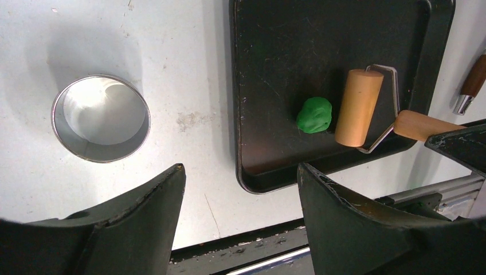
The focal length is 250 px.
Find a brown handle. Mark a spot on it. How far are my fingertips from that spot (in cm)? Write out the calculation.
Where the fingertips would meet: pixel (240, 167), depth ≈ 14.9 cm
Brown handle: pixel (415, 126), depth ≈ 25.8 cm
Ahead = object depth - fingertip depth = 25.8 - 14.9 = 10.9 cm
Right of the fingertips ≈ 18.3 cm
Down from the fingertips ≈ -3.0 cm
Distance = √(ahead² + right² + down²) = √(10.9² + 18.3² + (-3.0)²) = 21.5 cm
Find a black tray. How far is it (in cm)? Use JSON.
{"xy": [304, 40], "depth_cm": 28.5}
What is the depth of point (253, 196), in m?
0.331
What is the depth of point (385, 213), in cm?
7.4
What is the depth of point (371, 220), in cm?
6.5
